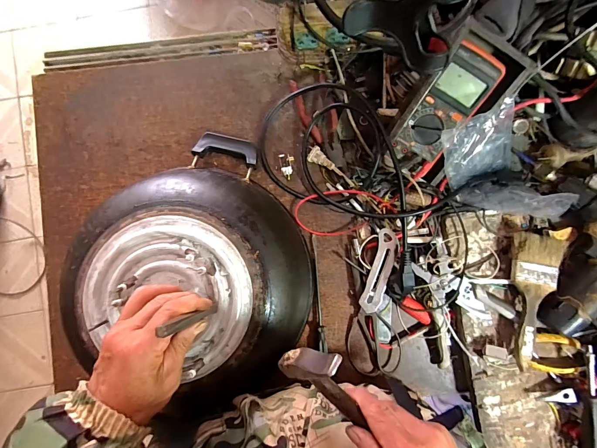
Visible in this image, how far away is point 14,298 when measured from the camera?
1396mm

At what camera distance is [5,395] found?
1.400 m

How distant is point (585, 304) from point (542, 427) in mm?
207

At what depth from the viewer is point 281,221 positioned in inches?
19.11

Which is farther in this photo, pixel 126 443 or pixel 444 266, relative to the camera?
pixel 444 266

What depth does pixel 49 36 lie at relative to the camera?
145.3cm

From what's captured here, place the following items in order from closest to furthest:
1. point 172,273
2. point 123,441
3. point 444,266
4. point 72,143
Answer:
point 123,441 < point 172,273 < point 444,266 < point 72,143

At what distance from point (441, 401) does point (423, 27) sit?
132.1 cm

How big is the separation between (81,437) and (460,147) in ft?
1.739

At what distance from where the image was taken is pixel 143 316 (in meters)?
0.309

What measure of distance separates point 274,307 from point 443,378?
327 mm

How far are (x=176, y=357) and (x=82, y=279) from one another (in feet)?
0.615

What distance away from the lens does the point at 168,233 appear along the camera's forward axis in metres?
0.397

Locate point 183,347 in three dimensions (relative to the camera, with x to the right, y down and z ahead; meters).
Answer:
(-0.111, 0.119, 0.319)

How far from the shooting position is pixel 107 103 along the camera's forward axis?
1.828ft

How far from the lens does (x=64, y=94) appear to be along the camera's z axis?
554mm

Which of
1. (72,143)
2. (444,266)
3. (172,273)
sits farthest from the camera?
(72,143)

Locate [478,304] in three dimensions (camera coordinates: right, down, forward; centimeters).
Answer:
(28.3, 12.7, 51.9)

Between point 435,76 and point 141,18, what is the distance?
5.171 feet

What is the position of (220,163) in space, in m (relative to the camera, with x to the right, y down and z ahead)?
(-0.130, -0.102, 0.552)

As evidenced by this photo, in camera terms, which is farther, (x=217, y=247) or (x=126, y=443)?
(x=217, y=247)

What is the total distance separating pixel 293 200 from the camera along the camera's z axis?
0.547 metres

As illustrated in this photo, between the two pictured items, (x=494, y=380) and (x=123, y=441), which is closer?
(x=123, y=441)
